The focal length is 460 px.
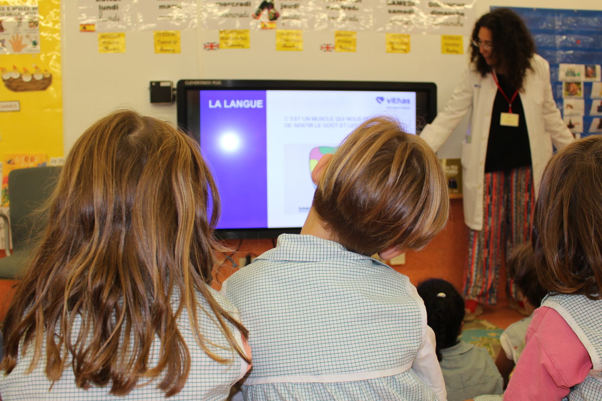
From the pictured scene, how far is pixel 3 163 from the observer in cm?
242

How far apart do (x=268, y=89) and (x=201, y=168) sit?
1533 mm

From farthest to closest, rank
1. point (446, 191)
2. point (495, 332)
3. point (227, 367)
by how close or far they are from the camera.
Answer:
point (495, 332) > point (446, 191) > point (227, 367)

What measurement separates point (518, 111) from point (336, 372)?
208 cm

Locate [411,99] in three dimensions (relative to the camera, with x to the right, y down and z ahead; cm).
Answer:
(57, -52, 236)

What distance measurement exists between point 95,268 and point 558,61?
2.78m

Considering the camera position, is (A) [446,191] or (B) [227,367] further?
(A) [446,191]

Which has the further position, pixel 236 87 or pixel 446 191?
pixel 236 87

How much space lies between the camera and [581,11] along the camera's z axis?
2.61 metres

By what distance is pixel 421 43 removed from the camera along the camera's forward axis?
2.54 m

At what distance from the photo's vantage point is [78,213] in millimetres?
693

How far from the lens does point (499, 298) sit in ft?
8.46

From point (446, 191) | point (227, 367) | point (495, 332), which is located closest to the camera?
point (227, 367)

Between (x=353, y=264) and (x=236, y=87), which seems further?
(x=236, y=87)

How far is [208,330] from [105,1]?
89.9 inches

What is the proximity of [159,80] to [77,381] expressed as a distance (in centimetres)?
205

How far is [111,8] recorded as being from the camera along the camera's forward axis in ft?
7.90

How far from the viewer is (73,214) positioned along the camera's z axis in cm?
70

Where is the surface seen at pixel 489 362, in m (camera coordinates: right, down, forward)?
(0.52, 0.44, 1.25)

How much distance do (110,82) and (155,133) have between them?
1908 mm

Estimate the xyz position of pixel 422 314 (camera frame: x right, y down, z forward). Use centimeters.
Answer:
(20, 19, 75)

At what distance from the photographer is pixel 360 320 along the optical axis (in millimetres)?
716

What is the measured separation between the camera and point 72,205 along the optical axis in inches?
27.6
